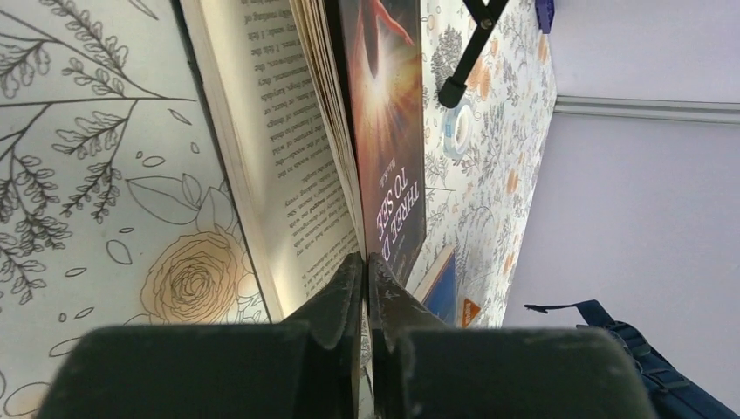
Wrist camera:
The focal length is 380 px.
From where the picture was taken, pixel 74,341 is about 4.1 in away.
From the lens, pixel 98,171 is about 4.0 in away.
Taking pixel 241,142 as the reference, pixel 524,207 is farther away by 22.3 in.
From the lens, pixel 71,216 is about 3.8 in away.
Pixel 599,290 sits 28.1 in from the camera.
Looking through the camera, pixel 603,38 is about 21.5 in away.
